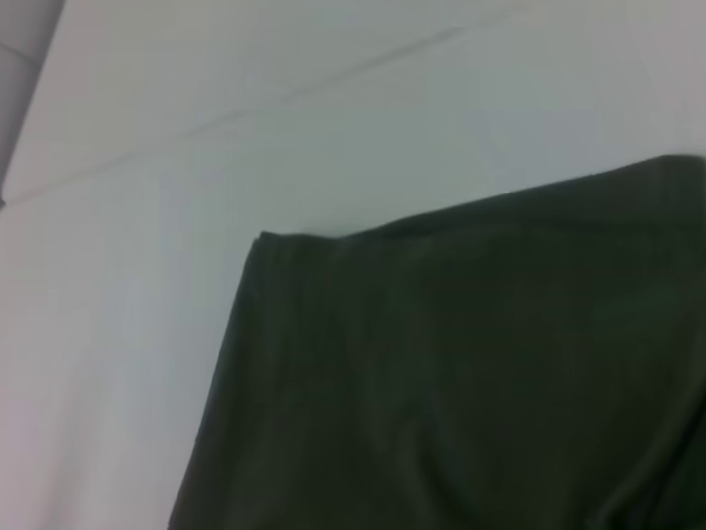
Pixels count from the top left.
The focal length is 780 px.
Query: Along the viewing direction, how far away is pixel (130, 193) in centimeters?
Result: 63.0 centimetres
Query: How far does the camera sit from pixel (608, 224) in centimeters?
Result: 30.3 centimetres
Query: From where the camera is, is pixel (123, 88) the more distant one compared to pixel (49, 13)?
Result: No
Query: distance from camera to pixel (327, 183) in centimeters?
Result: 45.0 centimetres
